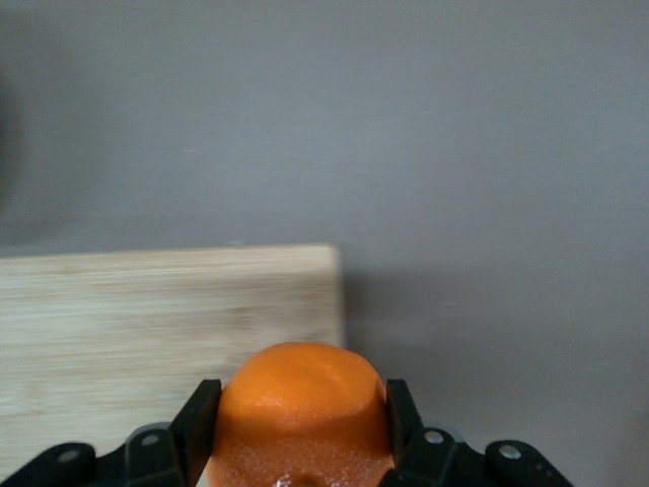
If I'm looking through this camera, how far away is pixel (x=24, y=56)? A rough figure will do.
23 cm
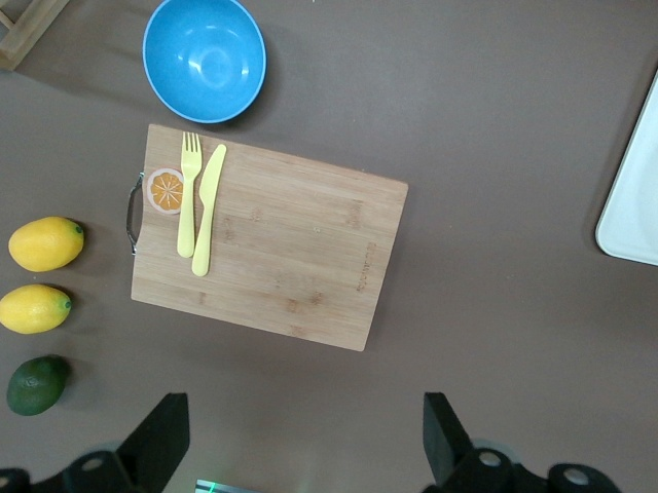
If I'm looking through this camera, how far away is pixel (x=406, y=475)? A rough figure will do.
61 cm
